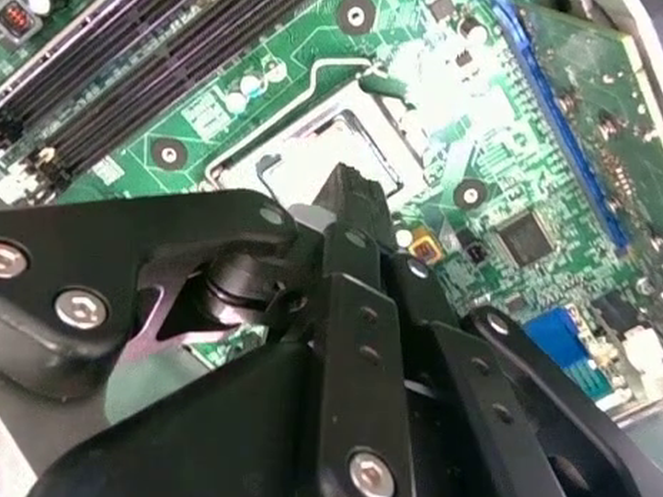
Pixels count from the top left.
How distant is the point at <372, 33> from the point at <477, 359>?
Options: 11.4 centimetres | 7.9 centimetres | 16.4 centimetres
11.4 centimetres
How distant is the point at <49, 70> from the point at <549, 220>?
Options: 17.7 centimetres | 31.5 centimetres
17.7 centimetres
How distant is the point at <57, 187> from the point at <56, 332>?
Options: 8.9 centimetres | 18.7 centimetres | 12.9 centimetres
12.9 centimetres
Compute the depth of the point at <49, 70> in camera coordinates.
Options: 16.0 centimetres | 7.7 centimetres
16.0 centimetres
